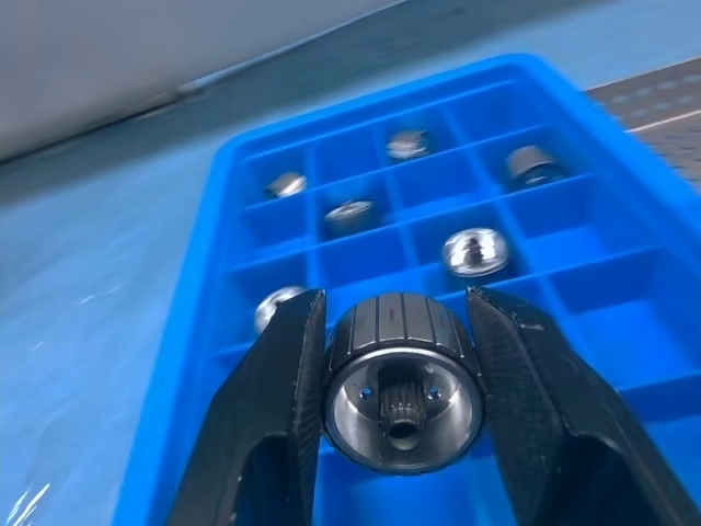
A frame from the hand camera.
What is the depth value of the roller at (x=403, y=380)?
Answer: Around 8.2cm
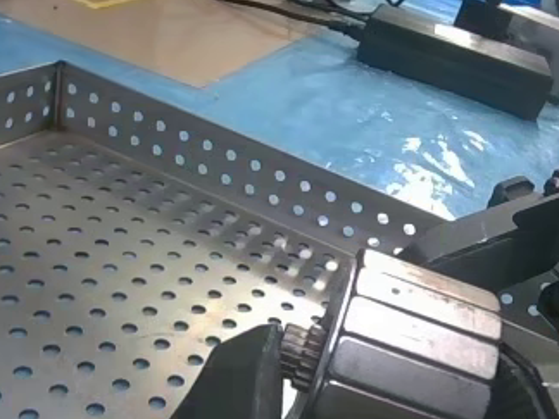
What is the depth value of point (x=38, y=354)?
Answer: Around 23.4cm
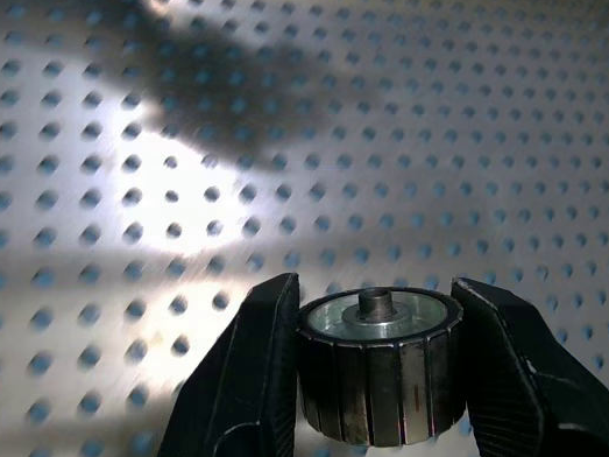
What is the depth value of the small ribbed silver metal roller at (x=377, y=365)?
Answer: Around 7.3cm
